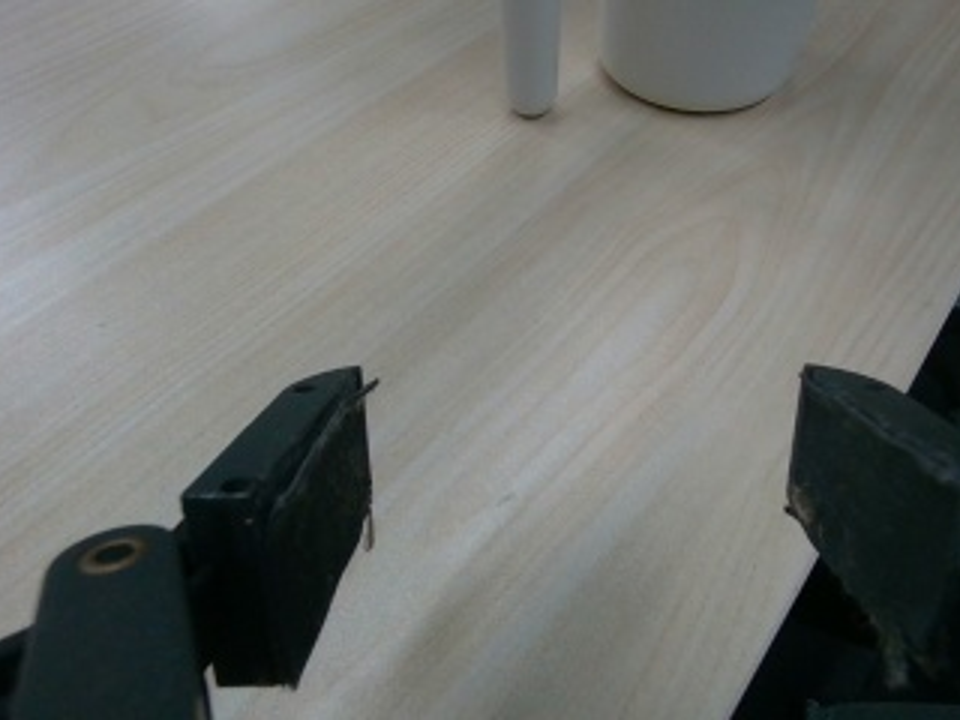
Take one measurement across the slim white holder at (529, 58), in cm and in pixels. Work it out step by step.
Physical size ~ 1.8 cm
Edges: (505, 60), (559, 60)
Size in the image = 559 - 505 = 54 px
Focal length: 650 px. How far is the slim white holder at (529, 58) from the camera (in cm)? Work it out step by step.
Depth = focal length * physical size / size in the image = 650 * 1.8 / 54 = 21.7 cm
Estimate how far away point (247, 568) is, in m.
0.07
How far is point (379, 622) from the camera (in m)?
0.13
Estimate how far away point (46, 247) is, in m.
0.19
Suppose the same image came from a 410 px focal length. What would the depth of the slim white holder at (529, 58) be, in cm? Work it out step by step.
Depth = focal length * physical size / size in the image = 410 * 1.8 / 54 = 13.7 cm
